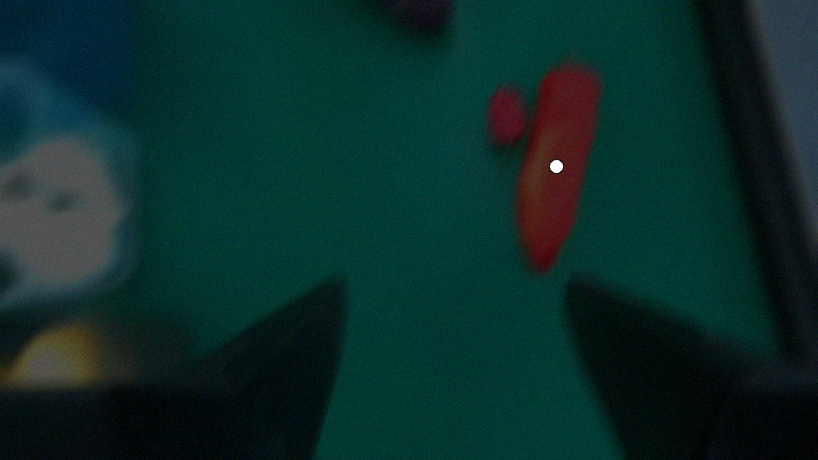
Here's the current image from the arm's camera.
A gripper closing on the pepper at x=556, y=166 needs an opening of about 4 cm.
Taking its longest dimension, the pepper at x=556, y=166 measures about 13 cm.
